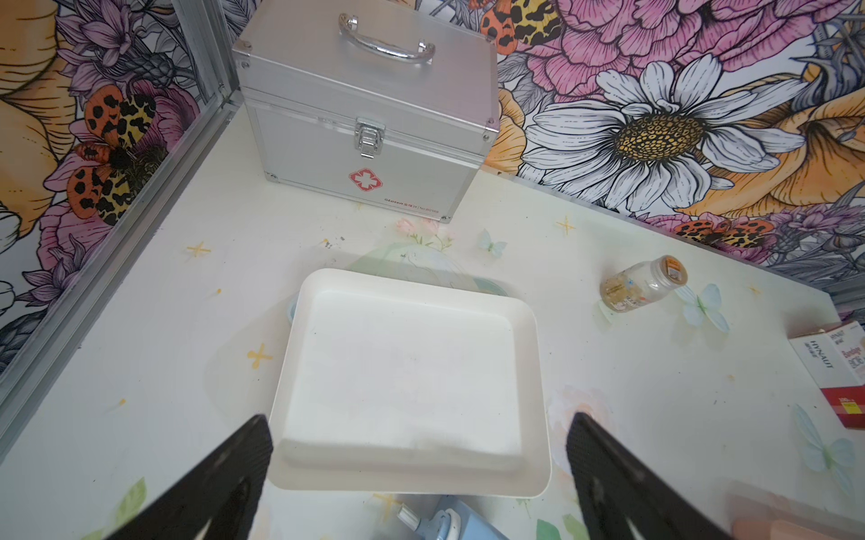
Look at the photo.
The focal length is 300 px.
**Question:** Could you work out the full three-part move from my fingertips to the white box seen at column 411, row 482? Reply in plain English.
**Answer:** 12 millimeters to the left, 223 millimeters down and 108 millimeters forward, gripper frame.

